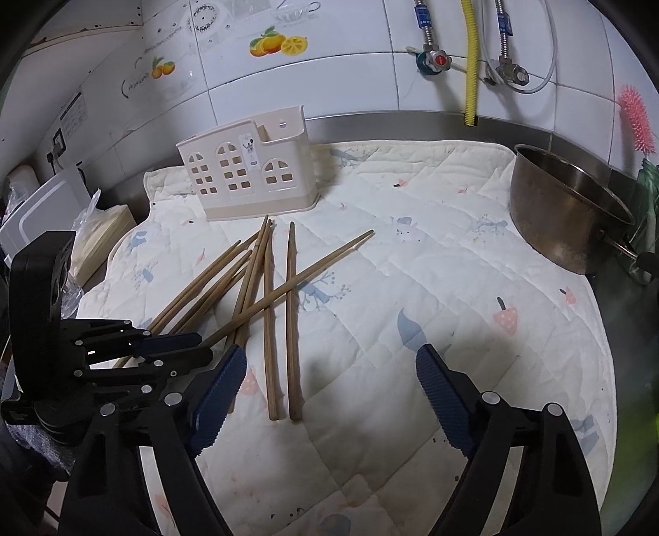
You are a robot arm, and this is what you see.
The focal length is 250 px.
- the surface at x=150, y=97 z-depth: 33 cm.
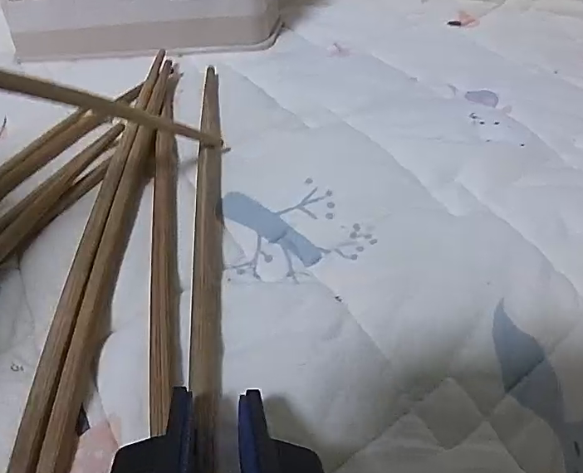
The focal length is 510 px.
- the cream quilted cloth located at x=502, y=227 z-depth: 18 cm.
